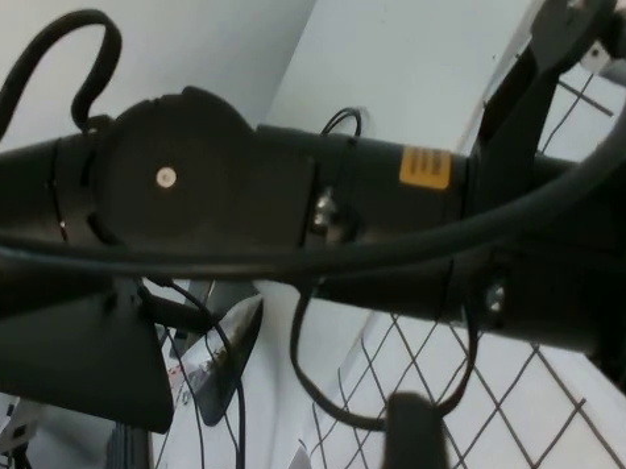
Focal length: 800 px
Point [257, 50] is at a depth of 1297mm.
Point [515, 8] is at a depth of 607mm.
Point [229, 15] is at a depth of 1248mm.
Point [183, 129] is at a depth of 266mm.
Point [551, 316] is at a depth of 252mm.
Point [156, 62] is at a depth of 1259mm.
